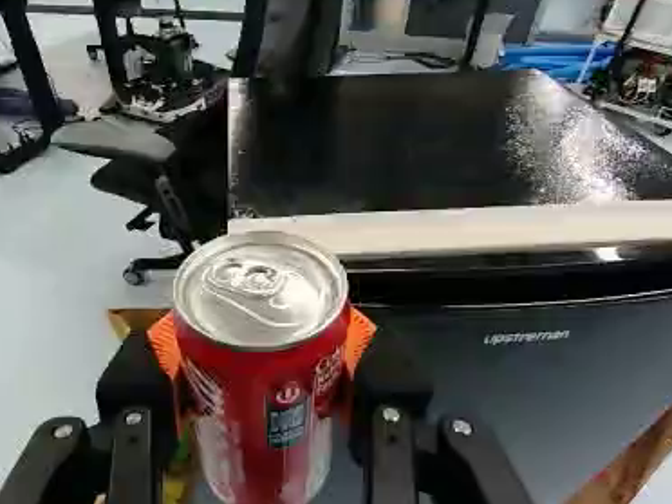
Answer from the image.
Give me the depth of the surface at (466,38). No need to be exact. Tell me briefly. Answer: The surface at (466,38) sits about 10 ft away.
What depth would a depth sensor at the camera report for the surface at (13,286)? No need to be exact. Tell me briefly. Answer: The depth is 4 ft.
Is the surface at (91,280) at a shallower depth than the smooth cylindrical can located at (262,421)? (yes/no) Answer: No
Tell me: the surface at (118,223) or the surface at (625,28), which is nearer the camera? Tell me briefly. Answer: That's the surface at (118,223).
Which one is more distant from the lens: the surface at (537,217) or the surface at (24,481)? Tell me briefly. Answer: Looks like the surface at (537,217).
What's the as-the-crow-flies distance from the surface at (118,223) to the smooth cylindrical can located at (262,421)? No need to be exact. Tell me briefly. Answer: Somewhere around 5 ft.
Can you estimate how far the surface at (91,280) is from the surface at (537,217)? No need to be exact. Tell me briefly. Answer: About 4 ft, straight-line.
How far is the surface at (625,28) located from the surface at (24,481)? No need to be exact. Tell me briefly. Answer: I'd say 10 ft.
